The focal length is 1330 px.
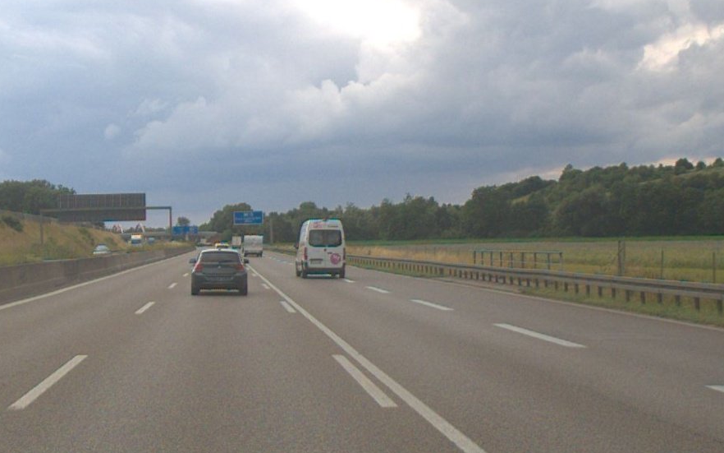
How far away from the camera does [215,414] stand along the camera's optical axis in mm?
12120

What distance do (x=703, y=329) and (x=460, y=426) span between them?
586 inches

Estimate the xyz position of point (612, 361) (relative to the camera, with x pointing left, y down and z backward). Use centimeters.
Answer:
(-337, 174, -1826)

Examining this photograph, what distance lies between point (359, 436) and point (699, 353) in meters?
10.3

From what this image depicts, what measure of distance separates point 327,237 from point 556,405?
157 ft

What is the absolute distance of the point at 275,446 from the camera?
1031 cm

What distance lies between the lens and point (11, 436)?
10.6 m

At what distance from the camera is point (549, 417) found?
12.3 meters

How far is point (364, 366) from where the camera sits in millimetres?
17294

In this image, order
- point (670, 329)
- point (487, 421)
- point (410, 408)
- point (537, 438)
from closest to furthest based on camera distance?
point (537, 438) < point (487, 421) < point (410, 408) < point (670, 329)

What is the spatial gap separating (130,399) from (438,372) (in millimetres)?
4716

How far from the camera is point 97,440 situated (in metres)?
10.4

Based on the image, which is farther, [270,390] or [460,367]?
[460,367]

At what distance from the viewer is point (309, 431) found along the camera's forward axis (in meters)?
11.2

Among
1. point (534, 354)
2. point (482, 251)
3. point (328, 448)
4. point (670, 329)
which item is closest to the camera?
point (328, 448)

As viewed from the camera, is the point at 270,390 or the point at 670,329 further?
the point at 670,329

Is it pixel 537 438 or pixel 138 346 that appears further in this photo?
pixel 138 346

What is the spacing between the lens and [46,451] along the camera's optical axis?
9.79 m

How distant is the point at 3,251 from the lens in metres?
39.5

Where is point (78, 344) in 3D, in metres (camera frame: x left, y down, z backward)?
(4.52, 1.79, -20.88)

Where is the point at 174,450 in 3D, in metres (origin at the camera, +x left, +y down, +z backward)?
(1.42, 1.62, -9.94)

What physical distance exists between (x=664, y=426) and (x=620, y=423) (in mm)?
391

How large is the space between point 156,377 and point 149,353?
141 inches
